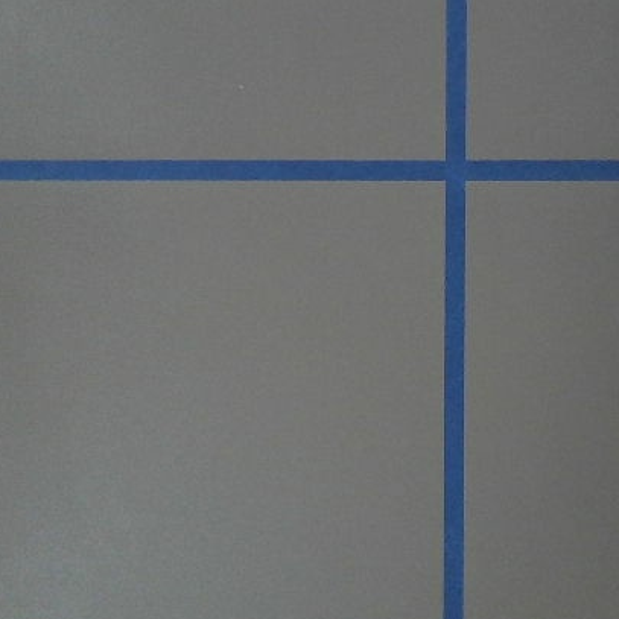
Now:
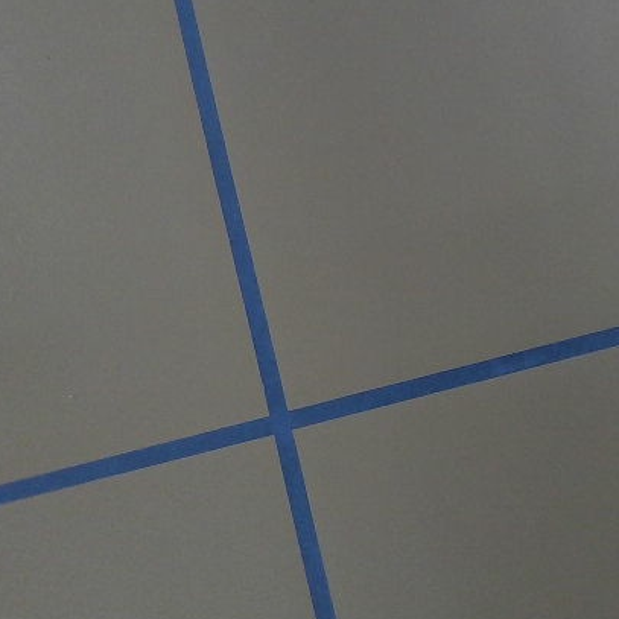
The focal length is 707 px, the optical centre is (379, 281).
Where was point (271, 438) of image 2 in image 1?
[442, 182]
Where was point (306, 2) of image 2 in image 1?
out of view
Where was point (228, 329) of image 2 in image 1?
[424, 59]
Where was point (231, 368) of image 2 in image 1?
[417, 102]
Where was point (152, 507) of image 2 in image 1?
[305, 224]
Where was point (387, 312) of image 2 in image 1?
[596, 82]
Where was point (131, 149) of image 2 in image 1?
out of view
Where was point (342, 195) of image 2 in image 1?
out of view
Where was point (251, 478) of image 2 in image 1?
[412, 220]
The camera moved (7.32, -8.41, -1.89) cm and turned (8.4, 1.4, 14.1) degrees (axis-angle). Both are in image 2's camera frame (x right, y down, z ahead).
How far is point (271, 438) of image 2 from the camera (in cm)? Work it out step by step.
Same point in image 1: (442, 182)
Lens distortion: small
Corrected for the turn = (442, 182) rotated by (-8.4, -1.4, -14.1) degrees = (411, 275)
Parallax in y = 275 - 438 = -163 px
Pixels from centre = 275 - 281 = -6 px
Depth = (focal length * move down - pixels from centre * move ahead) / parallax = (707 * (-8.41) - (-6) * (-1.89)) / (-163) = (-5945.87 - 11.34) / (-163) = -5957.21 / (-163) = 36.5 cm
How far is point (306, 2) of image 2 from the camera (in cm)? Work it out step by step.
Same point in image 1: out of view, so can't triangulate
Estimated depth ≈ 40.1 cm
